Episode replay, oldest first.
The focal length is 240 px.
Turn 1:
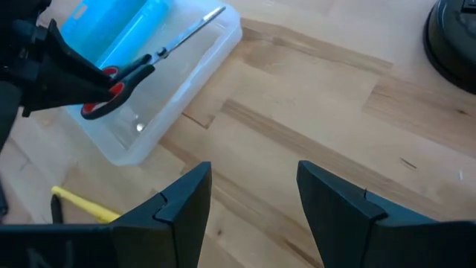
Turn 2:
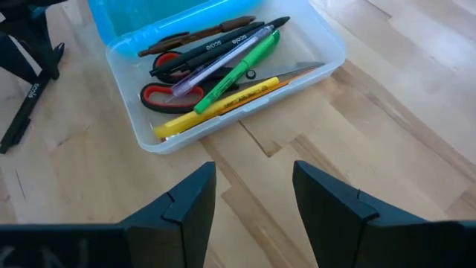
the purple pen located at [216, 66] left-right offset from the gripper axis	3 cm to the left
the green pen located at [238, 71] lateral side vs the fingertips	left
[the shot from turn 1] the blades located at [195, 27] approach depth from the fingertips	23 cm
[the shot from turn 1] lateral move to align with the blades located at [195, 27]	6 cm to the left
